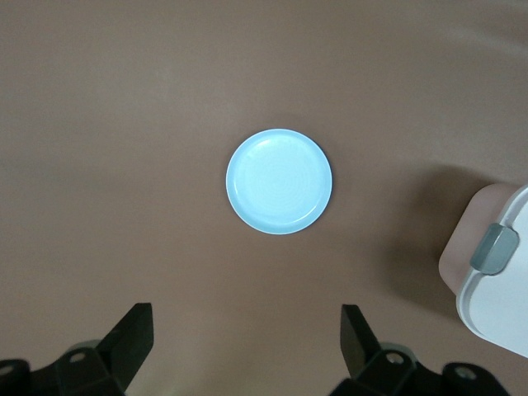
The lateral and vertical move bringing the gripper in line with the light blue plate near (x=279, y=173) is 3.2 centimeters to the right and 7.6 centimeters up.
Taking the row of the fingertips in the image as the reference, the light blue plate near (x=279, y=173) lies above it.
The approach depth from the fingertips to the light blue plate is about 41.2 centimeters.
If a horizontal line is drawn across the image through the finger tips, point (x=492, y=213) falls above it.
